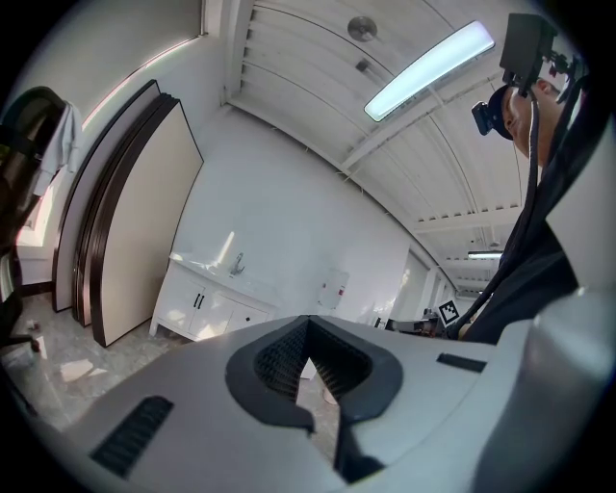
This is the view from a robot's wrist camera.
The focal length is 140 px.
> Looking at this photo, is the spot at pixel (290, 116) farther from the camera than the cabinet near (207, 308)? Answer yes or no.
yes
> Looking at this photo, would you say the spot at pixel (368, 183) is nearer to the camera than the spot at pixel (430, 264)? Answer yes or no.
yes
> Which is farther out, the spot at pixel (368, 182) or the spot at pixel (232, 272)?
spot at pixel (368, 182)
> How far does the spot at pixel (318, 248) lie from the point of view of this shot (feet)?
6.6
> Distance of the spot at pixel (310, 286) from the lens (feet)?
6.4
